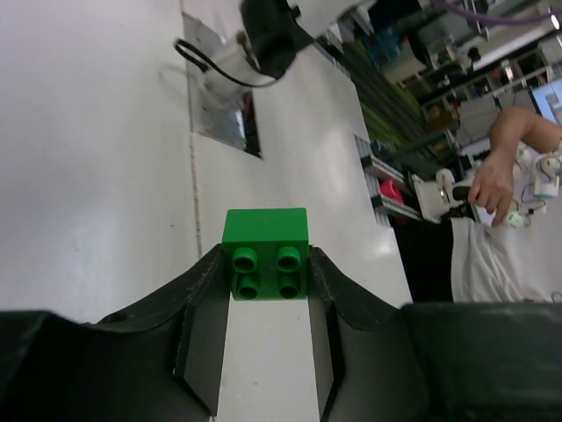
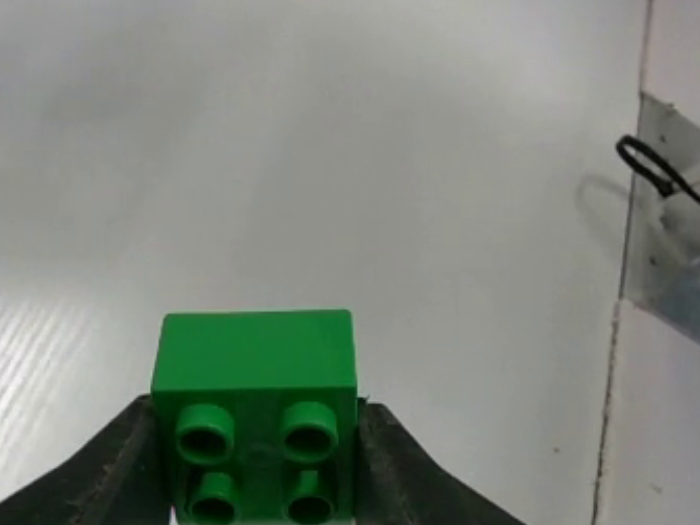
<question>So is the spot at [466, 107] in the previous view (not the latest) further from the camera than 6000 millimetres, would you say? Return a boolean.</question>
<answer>false</answer>
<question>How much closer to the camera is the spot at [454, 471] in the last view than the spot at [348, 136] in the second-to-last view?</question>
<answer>406 millimetres</answer>
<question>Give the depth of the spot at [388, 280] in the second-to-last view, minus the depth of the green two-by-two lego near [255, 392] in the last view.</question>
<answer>620 millimetres</answer>
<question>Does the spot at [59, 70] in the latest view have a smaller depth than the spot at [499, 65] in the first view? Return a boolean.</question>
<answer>true</answer>
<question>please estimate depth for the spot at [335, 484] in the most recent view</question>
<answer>133 millimetres</answer>
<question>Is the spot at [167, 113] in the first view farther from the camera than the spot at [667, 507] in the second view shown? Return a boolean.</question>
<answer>false</answer>
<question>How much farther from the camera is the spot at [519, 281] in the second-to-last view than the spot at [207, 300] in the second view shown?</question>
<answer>492 millimetres</answer>
